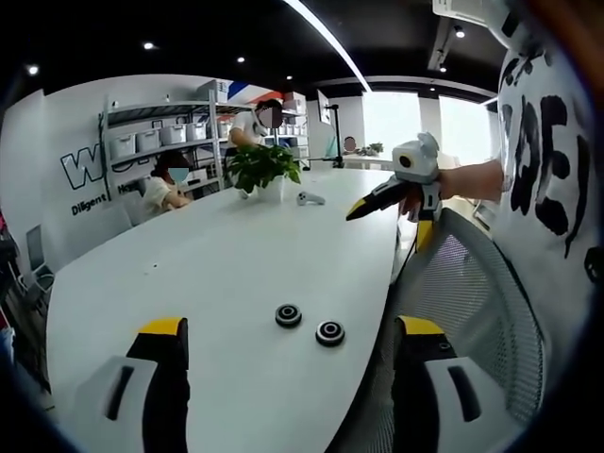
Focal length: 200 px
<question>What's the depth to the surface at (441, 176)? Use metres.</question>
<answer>The estimated depth of the surface at (441, 176) from the camera is 0.284 metres.</answer>
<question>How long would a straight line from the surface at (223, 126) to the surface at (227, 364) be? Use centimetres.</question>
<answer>Straight-line distance, the surface at (223, 126) to the surface at (227, 364): 284.1 centimetres.</answer>
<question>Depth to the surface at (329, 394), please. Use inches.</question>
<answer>In this image, the depth of the surface at (329, 394) is roughly 7.4 inches.</answer>
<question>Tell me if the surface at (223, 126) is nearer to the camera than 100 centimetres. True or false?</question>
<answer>False.</answer>
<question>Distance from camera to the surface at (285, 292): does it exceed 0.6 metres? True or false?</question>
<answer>False.</answer>
